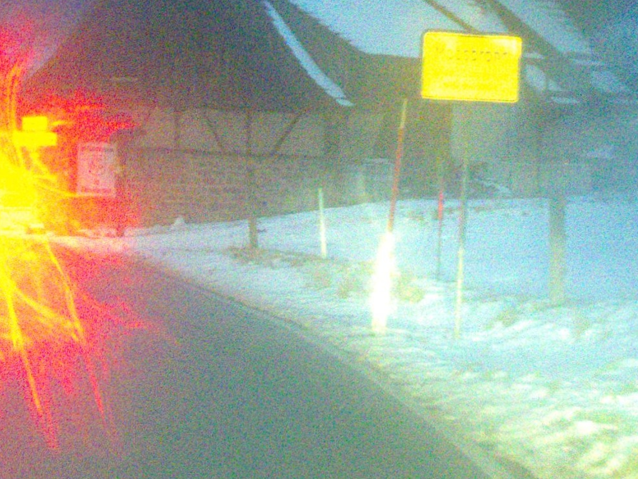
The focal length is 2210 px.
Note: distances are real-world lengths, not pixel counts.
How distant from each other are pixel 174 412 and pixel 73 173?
3983cm

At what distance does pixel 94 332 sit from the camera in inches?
842

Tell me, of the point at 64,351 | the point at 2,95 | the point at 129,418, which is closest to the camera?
the point at 129,418

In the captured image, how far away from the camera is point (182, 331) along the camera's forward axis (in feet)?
69.9

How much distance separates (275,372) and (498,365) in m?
1.76

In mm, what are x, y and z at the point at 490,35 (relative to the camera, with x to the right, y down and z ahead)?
(1569, -1855, 20203)

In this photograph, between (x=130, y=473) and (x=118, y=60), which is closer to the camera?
(x=130, y=473)

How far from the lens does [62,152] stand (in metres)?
53.8

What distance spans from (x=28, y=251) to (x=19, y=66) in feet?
14.6

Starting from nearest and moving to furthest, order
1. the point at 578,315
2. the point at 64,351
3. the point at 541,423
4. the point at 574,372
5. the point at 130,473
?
the point at 130,473 → the point at 541,423 → the point at 574,372 → the point at 64,351 → the point at 578,315

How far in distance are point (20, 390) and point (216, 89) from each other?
4118cm

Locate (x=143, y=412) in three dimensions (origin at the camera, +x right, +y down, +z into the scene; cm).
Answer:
(-114, 111, 1435)

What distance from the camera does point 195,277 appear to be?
33.0 meters

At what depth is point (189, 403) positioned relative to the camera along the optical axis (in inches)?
588

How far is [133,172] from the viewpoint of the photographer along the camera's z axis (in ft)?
164

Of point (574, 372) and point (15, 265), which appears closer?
point (574, 372)

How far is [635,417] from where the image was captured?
40.7 feet

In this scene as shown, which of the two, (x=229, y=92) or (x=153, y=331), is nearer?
(x=153, y=331)

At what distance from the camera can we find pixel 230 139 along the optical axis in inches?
2231

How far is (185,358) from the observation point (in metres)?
18.3

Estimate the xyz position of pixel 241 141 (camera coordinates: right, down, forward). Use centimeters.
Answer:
(-197, -248, 5659)

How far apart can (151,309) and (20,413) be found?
10.3m

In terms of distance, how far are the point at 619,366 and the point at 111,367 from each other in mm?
4263
